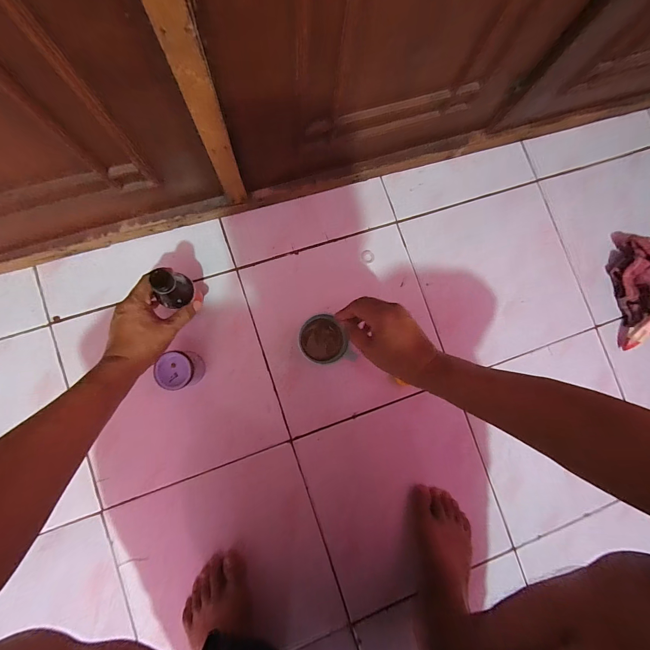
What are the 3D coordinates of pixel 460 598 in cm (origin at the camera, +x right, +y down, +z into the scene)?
(19.8, 40.1, 45.5)

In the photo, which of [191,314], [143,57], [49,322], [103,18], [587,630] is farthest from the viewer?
[49,322]

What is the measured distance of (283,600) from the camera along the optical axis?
486 millimetres

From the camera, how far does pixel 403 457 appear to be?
0.54 meters

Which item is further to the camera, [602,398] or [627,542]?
[627,542]

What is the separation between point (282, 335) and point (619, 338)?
2.062ft

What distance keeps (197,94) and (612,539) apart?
85.8 centimetres

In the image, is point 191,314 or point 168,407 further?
point 168,407

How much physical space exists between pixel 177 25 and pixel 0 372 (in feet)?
1.77

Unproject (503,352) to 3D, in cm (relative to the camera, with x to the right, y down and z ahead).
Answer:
(32.3, 4.9, 56.1)

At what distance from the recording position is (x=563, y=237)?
1.975ft

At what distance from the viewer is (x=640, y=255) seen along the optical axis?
0.56 m

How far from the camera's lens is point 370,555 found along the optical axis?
1.717ft

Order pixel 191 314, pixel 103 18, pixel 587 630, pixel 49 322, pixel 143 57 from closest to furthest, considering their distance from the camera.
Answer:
pixel 587 630, pixel 103 18, pixel 143 57, pixel 191 314, pixel 49 322

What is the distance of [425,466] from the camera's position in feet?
1.76

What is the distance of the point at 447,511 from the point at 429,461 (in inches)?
3.06

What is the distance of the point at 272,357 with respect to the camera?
519mm

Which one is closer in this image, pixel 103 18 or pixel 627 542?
pixel 103 18

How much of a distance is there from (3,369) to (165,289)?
0.32 meters

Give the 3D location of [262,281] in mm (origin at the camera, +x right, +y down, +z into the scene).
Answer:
(-106, -74, 529)

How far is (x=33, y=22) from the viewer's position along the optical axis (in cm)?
21.8

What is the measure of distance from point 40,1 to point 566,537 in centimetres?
91.5

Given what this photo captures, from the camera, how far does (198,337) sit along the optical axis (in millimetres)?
504
